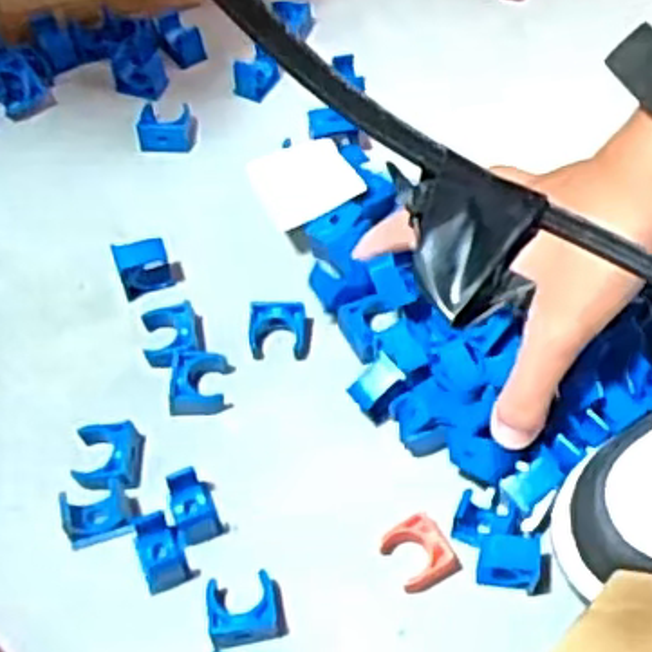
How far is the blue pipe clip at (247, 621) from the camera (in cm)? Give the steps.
Endpoints: (207, 617), (282, 602)
Real size ≈ 3.0 cm
Size in the image = √((282 - 207)² + (617 - 602)²) = 76 px
Focal length ≈ 1020 px
Distance = focal length · real size / size in the image = 1020 · 3.0 / 76 = 40.3 cm
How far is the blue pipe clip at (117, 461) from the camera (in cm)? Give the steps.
Endpoints: (72, 472), (141, 472)
Real size ≈ 2.9 cm
Size in the image = 141 - 72 = 69 px
Distance = focal length · real size / size in the image = 1020 · 2.9 / 69 = 42.9 cm
